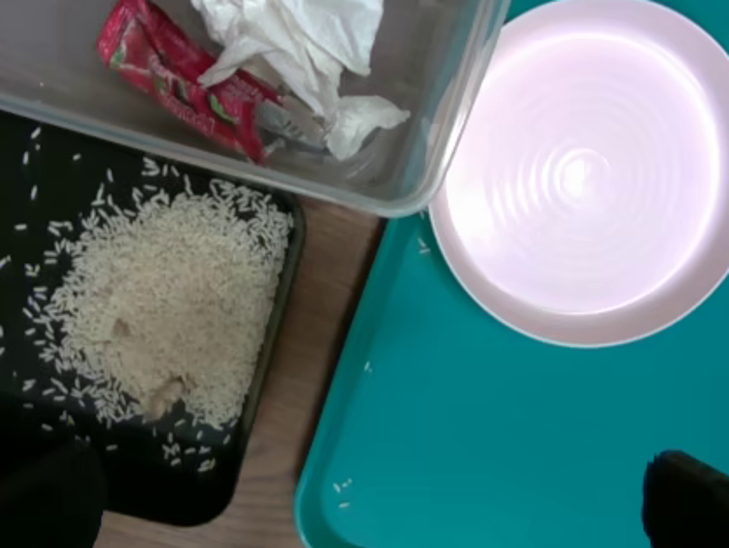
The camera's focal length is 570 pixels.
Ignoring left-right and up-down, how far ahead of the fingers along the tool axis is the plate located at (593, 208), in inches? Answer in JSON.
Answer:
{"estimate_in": 9.3}
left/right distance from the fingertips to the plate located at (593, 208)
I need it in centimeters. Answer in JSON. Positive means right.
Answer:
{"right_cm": 12.3}
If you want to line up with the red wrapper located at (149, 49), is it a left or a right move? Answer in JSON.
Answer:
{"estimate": "left"}
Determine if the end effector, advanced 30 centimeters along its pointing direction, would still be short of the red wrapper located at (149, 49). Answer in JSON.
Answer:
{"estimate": false}
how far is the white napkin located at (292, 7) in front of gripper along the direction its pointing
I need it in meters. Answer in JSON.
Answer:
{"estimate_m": 0.210}
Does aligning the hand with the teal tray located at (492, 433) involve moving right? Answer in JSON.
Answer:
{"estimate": true}
